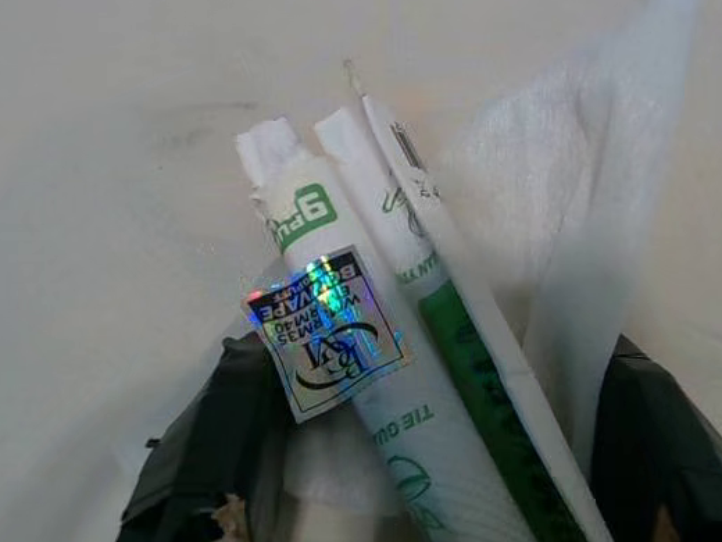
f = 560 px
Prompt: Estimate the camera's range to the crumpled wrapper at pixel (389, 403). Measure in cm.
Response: about 7.9 cm

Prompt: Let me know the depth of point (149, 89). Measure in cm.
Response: about 12.0 cm

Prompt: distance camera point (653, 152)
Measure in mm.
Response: about 87 mm

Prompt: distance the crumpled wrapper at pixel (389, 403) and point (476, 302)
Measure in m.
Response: about 0.021 m

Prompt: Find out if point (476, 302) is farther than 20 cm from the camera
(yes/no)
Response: no

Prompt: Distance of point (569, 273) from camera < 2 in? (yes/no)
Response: no

